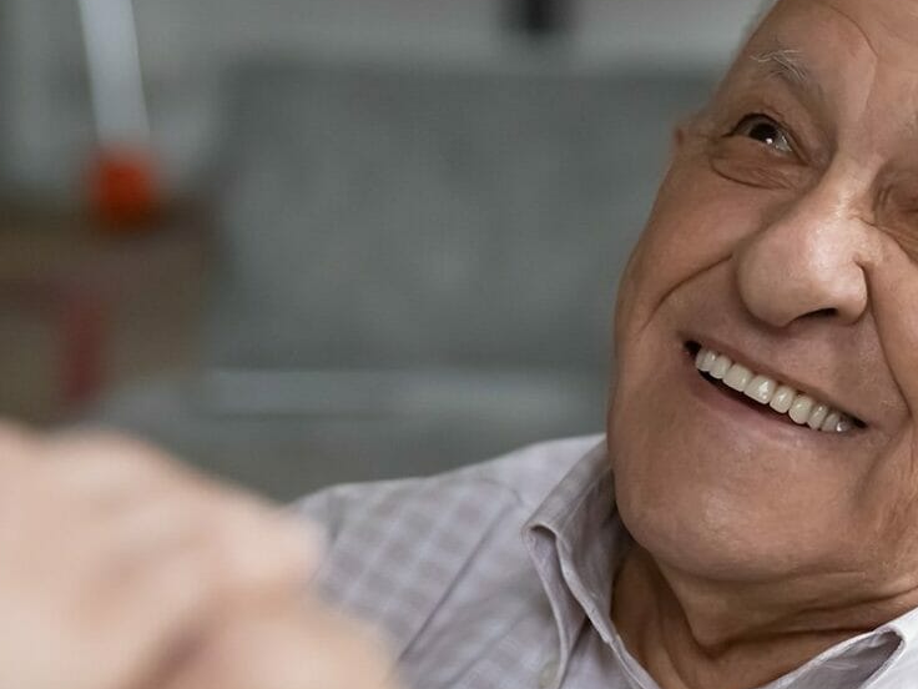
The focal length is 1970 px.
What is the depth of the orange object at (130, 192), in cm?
662.1
